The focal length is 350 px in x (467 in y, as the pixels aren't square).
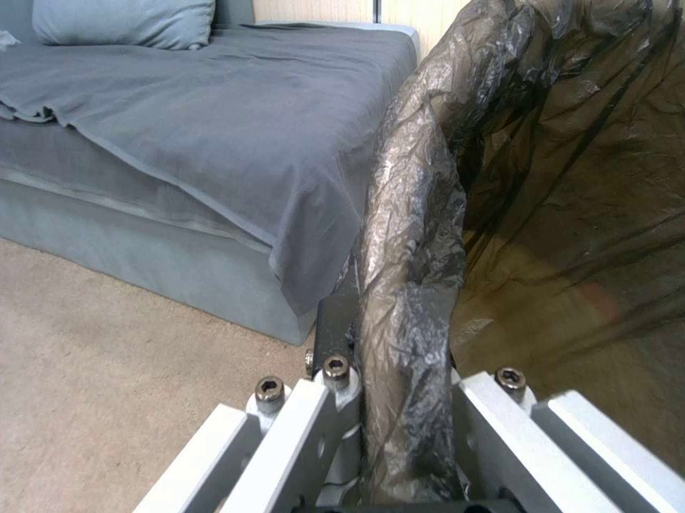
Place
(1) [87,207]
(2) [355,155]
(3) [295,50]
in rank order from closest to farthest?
(2) [355,155] → (1) [87,207] → (3) [295,50]

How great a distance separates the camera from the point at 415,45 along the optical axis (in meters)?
0.97

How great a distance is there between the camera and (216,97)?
60.9cm

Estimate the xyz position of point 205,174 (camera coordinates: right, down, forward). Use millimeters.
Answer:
(-185, -90, 477)

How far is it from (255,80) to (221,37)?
0.41 m

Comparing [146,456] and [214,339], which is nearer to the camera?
[146,456]

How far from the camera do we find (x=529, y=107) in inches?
6.30

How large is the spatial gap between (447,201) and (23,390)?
2.410 feet

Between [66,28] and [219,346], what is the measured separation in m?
0.90

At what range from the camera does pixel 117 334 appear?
0.66 metres

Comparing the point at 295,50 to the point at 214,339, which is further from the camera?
the point at 295,50

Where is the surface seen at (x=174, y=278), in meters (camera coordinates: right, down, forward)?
(-0.324, 0.023, 0.682)

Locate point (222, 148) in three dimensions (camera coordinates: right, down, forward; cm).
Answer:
(-15.9, -11.5, 47.2)

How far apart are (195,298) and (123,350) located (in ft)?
0.46

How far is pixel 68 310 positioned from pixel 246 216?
1.597 ft

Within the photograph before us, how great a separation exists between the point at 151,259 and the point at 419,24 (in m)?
0.83

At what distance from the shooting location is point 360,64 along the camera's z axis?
72.9cm

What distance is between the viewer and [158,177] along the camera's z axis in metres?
0.50

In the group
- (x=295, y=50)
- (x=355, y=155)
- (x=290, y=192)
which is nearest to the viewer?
(x=290, y=192)

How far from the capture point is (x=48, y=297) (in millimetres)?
722

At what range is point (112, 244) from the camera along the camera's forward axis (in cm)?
71.3

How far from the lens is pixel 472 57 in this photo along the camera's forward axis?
0.424ft

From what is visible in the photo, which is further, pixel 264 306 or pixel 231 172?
pixel 264 306
